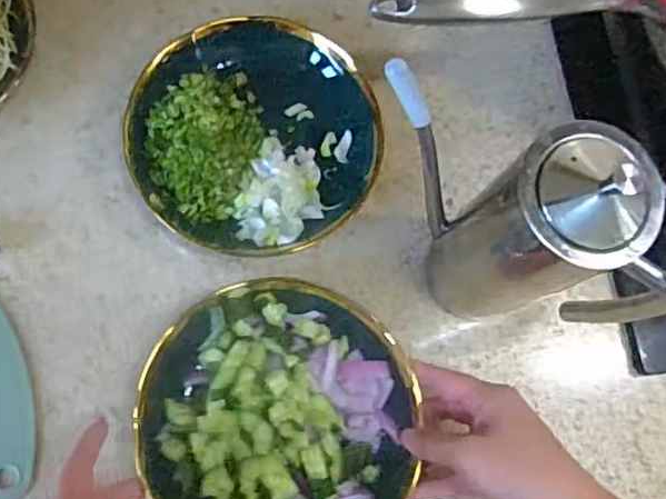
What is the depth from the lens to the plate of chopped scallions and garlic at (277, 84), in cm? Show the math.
Edge pixels: (121, 136), (383, 136)
Physical span across the line of sight: about 20.6 cm
Span in pixels = 383 - 121 = 262 px
Focal length: about 640 px
Distance = focal length * physical span / span in pixels = 640 * 20.6 / 262 = 50.3 cm
